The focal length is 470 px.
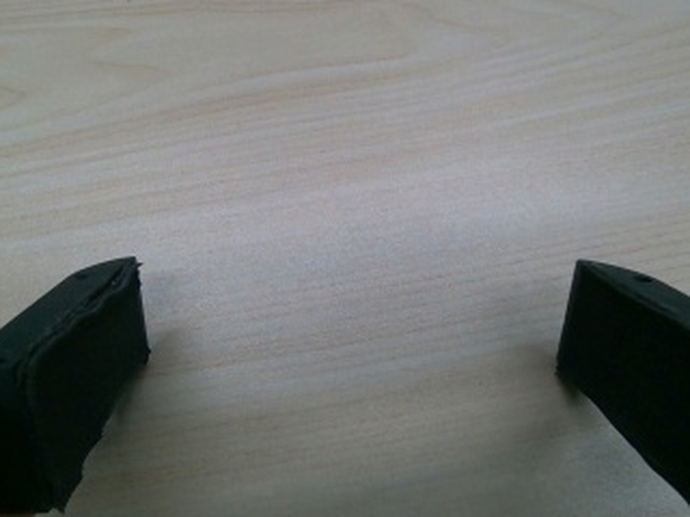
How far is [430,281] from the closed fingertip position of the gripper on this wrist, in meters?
0.019

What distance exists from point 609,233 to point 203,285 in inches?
4.03

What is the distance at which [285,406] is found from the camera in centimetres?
10.1

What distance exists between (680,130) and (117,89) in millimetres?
163

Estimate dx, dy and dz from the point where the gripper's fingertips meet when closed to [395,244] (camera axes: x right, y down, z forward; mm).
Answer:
(11, -10, 6)

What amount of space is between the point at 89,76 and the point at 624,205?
6.19 inches

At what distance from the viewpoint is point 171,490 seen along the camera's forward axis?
0.305 feet

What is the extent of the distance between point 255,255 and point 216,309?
0.054 feet

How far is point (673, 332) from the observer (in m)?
0.070

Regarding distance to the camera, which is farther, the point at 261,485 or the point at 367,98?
the point at 367,98

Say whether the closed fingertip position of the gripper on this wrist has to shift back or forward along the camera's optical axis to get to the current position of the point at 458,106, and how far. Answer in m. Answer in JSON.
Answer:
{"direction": "forward", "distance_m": 0.026}

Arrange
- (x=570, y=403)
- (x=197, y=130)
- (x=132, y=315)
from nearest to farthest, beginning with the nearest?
(x=132, y=315)
(x=570, y=403)
(x=197, y=130)

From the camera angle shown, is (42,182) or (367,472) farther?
(42,182)

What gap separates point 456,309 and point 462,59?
0.082 m

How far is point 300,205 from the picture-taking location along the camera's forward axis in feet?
0.401

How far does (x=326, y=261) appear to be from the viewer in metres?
0.116

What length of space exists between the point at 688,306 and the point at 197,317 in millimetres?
93

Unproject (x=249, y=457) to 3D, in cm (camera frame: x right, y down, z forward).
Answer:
(-2.0, 4.2, 9.6)

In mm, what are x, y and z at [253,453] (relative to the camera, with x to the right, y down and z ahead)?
(-19, 41, 97)

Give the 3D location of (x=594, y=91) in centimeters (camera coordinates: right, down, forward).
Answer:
(7.3, -4.9, 14.3)

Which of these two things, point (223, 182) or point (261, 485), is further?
point (223, 182)

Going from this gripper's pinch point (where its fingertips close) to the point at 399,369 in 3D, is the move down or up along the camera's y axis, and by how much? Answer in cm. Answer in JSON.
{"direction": "down", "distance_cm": 1.8}

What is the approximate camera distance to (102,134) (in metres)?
0.128

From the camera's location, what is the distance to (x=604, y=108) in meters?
0.140

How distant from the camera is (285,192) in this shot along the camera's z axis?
0.406 feet

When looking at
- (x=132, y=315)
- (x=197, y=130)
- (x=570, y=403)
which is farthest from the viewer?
(x=197, y=130)

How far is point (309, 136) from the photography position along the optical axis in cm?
13.2
